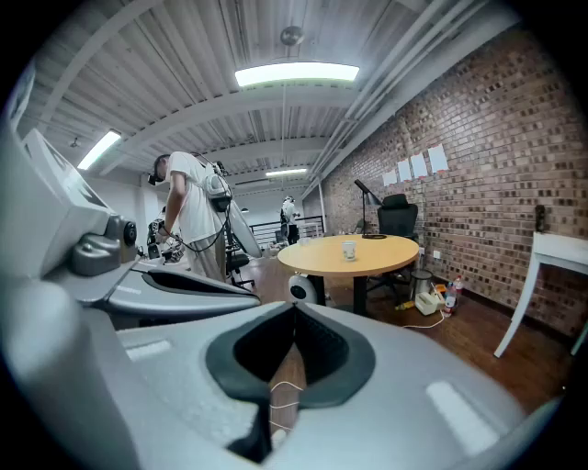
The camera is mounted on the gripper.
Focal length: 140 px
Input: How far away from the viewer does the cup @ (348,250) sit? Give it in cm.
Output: Approximately 64.4 centimetres.
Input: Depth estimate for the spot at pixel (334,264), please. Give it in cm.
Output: Approximately 64.3 centimetres.
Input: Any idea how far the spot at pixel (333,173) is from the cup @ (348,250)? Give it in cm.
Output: Approximately 416.9 centimetres.
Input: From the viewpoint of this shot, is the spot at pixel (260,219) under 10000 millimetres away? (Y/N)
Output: Y.
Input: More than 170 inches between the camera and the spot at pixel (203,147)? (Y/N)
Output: N.
